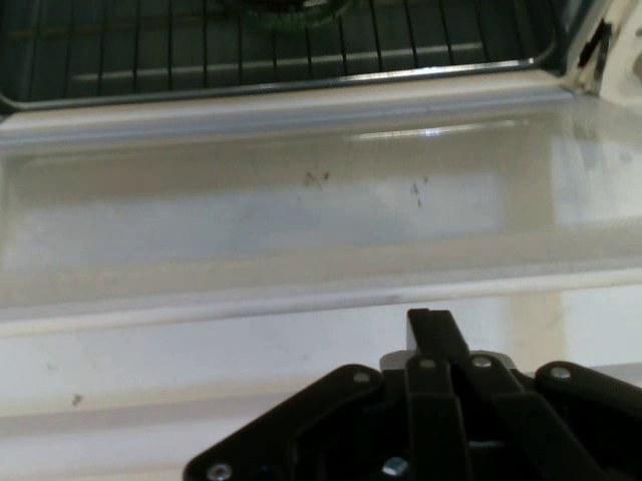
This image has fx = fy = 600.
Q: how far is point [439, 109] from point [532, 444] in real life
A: 32.5 cm
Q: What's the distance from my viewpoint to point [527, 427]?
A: 10.5 cm
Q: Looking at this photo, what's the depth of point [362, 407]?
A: 12.7 cm
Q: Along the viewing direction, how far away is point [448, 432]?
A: 10.4 cm
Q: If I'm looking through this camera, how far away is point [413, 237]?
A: 41.1 cm
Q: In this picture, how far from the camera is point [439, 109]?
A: 40.0 cm
